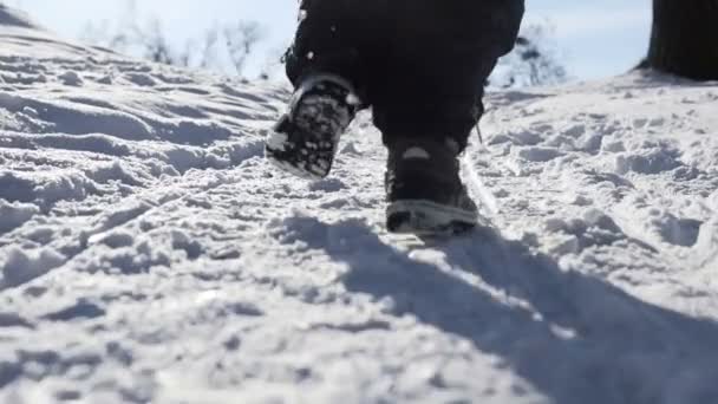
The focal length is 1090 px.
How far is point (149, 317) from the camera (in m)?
0.927
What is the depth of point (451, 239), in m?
1.137
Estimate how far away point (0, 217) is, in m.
1.158
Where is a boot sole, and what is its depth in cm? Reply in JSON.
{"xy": [428, 217], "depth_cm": 112.1}
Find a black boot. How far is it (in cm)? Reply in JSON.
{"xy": [312, 126], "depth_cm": 118.7}
